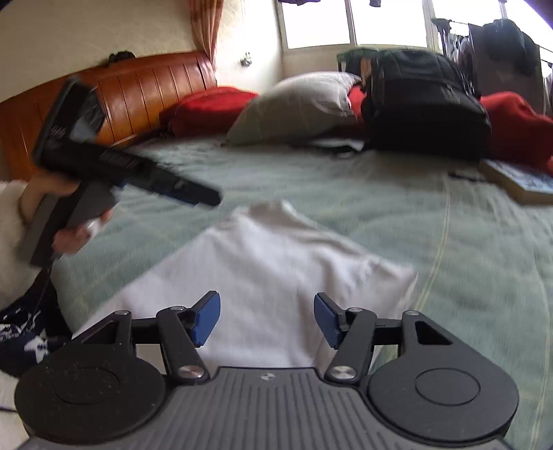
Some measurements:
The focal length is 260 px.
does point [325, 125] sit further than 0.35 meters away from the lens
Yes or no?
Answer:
yes
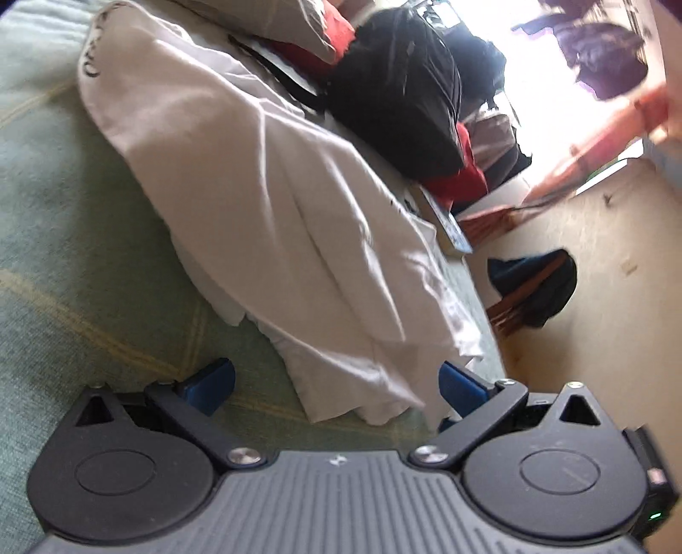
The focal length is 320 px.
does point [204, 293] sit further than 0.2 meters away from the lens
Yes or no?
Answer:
no
